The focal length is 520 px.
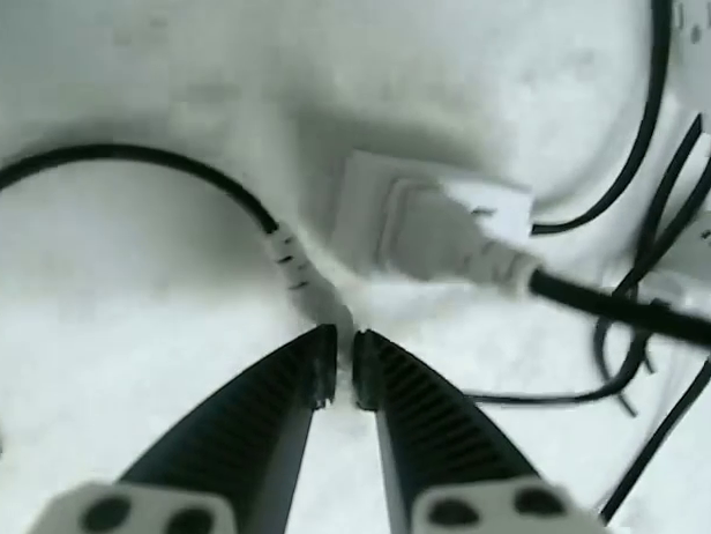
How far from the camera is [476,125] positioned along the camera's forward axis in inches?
5.76

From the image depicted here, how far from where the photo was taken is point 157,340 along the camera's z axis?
12.6 cm

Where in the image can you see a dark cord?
[298, 281]

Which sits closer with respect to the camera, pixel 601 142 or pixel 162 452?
pixel 162 452

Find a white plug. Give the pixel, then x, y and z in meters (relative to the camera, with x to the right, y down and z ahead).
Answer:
(446, 238), at (0.019, -0.006, 0.107)

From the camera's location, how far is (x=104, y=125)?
10.5 centimetres

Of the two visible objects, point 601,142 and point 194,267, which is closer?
point 194,267

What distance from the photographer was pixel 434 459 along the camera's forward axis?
88 mm

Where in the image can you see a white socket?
(359, 199)

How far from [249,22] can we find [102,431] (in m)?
0.10

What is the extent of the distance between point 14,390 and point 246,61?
8.8 centimetres

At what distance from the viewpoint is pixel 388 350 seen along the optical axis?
12.3 cm

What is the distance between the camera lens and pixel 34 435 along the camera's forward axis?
121 millimetres

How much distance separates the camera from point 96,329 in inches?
4.68

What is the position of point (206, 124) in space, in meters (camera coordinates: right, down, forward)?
(-0.032, -0.031, 0.114)

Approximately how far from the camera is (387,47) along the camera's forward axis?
0.413ft

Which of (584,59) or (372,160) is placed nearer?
(372,160)

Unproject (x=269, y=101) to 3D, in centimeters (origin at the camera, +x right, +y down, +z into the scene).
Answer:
(-1.9, -3.7, 11.8)

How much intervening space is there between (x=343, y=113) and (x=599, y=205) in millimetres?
96

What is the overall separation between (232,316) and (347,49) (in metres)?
0.07
